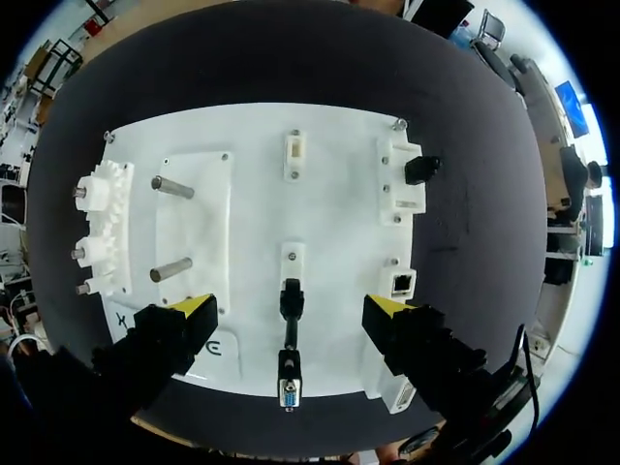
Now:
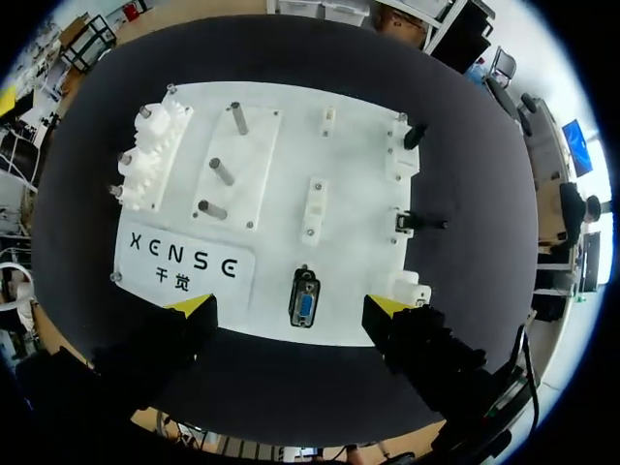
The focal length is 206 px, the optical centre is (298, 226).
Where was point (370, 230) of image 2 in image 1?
[363, 292]
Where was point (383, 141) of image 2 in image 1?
[375, 168]
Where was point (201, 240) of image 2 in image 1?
hidden
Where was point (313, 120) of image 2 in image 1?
[275, 157]
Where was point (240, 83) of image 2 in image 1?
[181, 115]
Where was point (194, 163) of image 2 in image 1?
[148, 238]
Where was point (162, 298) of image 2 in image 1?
hidden
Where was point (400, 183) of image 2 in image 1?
[400, 225]
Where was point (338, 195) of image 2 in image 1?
[319, 259]
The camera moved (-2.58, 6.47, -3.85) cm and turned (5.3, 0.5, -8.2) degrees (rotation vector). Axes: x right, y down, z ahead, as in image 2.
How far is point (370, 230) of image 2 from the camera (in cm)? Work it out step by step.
In image 1: (363, 292)
Lens distortion: small
With the camera's turn undone = (363, 292) rotated by (-5.3, -0.5, 8.2) degrees = (352, 322)
Disparity in y = 322 - 230 = 92 px
Pixels from centre = 322 - 226 = 96 px
Depth = (focal length · move down - pixels from centre · move ahead) / disparity = (206 · 6.47 - 96 · (-3.85)) / 92 = (1332.82 - (-369.6)) / 92 = 1702.42 / 92 = 18.5 cm
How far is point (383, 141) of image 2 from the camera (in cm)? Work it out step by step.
In image 1: (375, 168)
Lens distortion: too large to triangulate
Estimated depth ≈ 18.3 cm
